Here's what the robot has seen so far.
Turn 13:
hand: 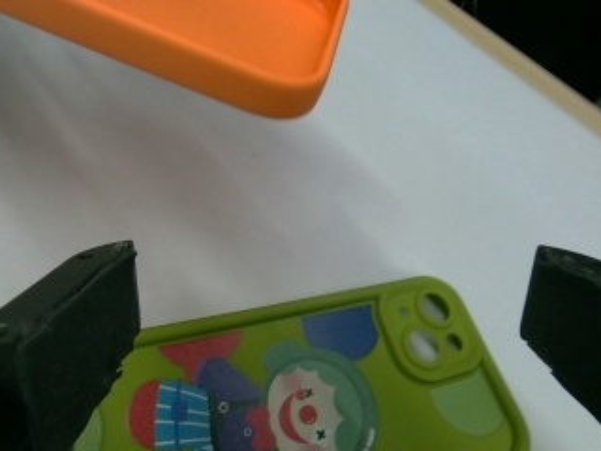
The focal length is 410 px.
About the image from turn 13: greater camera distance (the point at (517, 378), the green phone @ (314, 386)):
The point at (517, 378).
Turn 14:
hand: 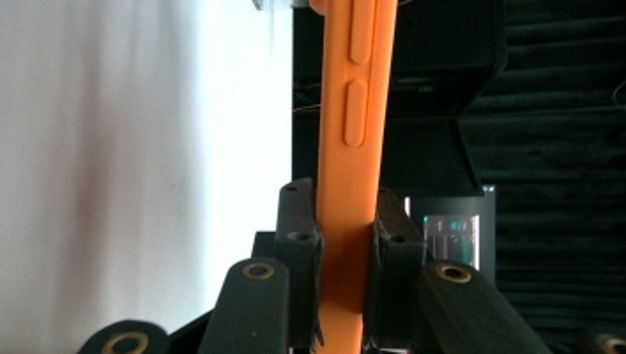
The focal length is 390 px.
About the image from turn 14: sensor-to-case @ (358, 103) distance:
7.4 cm.
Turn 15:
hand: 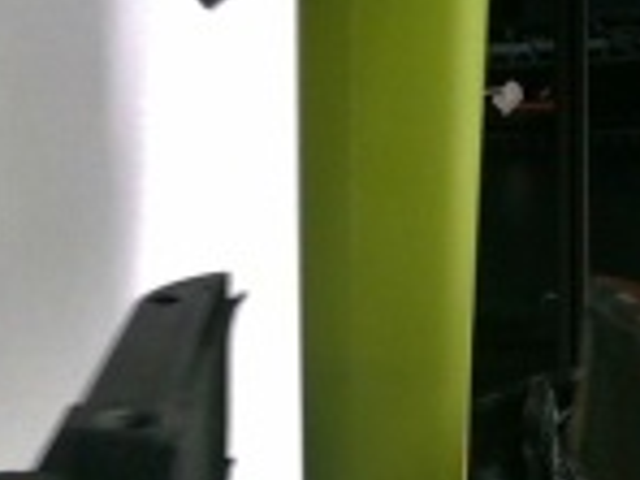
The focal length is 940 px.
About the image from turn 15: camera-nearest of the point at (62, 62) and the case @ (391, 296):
The case @ (391, 296).
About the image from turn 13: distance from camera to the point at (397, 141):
23.5 cm.
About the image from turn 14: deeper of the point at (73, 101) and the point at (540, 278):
The point at (540, 278).
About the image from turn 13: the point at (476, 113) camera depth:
27.5 cm.
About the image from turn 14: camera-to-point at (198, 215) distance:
19.9 cm.
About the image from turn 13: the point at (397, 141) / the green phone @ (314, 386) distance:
15.2 cm.
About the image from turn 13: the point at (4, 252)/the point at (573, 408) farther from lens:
The point at (573, 408).
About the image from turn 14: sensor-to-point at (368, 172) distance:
7.9 cm.
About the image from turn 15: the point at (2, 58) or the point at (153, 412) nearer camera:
The point at (153, 412).
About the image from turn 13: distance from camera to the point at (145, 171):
17.6 cm.
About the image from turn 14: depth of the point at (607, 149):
241.0 cm.
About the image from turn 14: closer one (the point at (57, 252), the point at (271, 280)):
The point at (271, 280).
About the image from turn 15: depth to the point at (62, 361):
17.6 cm.
